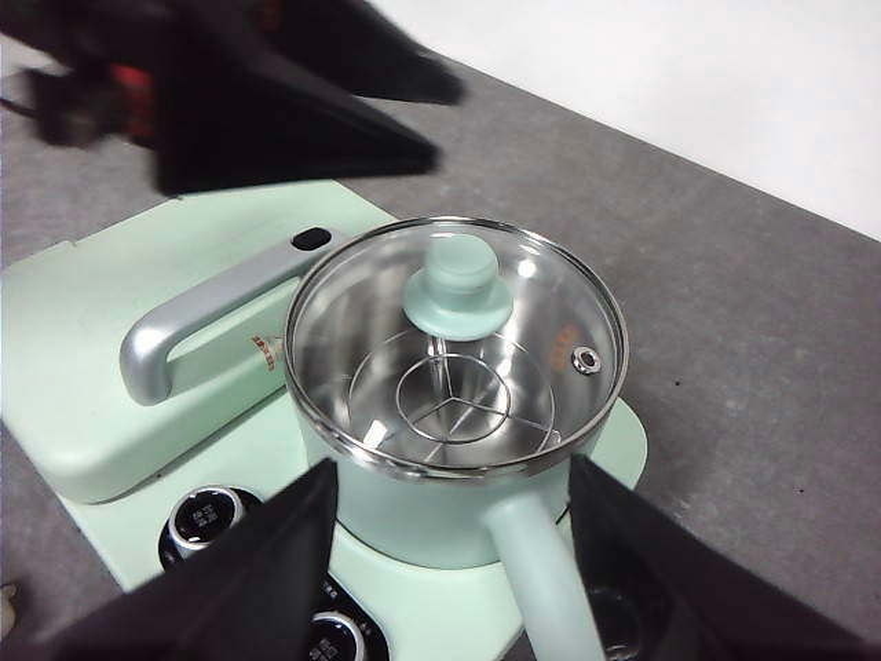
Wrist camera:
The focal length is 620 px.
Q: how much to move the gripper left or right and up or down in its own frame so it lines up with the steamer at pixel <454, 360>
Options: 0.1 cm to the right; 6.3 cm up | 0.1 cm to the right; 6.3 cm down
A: 0.1 cm to the right; 6.3 cm down
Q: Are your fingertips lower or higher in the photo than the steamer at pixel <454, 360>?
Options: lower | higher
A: lower
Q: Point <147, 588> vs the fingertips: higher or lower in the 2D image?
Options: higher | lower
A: lower
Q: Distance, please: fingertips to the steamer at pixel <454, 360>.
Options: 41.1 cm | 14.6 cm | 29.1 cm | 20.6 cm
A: 20.6 cm
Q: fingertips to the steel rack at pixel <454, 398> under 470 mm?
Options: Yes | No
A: Yes
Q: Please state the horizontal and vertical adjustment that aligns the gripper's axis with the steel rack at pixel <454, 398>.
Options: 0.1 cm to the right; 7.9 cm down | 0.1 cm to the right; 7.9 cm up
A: 0.1 cm to the right; 7.9 cm down
